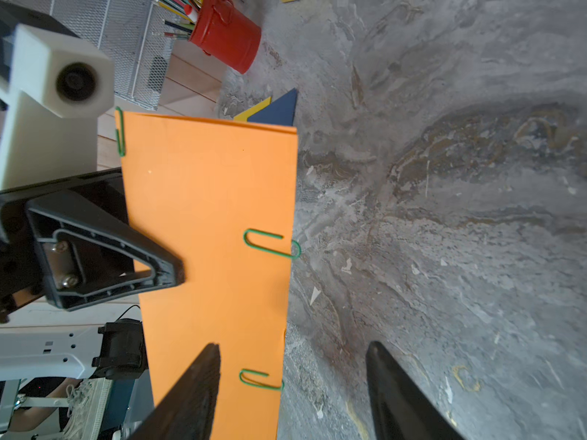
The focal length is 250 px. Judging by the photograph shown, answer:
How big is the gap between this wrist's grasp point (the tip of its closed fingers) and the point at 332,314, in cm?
14.6

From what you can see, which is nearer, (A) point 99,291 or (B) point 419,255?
(A) point 99,291

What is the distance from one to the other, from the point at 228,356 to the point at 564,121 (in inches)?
8.74

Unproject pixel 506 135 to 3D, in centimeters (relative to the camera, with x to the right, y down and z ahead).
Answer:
(13.1, -4.9, 15.0)

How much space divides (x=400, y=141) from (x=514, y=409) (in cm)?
17.5

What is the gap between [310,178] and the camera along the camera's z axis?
29.5 centimetres

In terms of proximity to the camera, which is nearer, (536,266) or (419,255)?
(536,266)

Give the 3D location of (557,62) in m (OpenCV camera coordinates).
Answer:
(0.149, -0.083, 0.137)

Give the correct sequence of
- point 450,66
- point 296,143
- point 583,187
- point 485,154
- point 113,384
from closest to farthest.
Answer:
point 296,143
point 583,187
point 485,154
point 450,66
point 113,384

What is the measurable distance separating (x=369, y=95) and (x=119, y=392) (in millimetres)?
1015

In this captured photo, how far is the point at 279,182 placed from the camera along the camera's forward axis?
10.7 cm

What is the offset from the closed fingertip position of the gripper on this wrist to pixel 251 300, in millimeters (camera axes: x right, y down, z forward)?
(-23, -10, 33)

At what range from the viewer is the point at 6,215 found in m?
0.113

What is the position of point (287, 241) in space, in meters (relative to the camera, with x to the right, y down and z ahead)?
(-0.003, 0.010, 0.116)

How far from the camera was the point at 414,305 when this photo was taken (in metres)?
0.176

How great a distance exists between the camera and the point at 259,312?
5.13 inches

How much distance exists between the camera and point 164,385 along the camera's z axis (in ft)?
0.507

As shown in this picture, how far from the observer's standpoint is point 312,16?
14.00 inches

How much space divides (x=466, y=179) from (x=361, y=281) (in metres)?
0.107

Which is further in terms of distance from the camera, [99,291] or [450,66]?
[450,66]

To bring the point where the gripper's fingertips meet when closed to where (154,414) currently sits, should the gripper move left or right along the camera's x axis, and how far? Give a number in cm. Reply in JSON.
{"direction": "left", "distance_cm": 3.7}

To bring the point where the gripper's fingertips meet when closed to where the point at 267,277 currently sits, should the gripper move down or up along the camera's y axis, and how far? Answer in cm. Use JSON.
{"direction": "up", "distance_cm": 2.3}

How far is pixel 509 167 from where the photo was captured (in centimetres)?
14.6

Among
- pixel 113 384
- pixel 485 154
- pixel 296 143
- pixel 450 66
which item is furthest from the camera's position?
pixel 113 384

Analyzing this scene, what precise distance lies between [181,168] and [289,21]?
0.418 m

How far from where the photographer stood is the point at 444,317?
160 millimetres

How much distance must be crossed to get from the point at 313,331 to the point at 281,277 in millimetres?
150
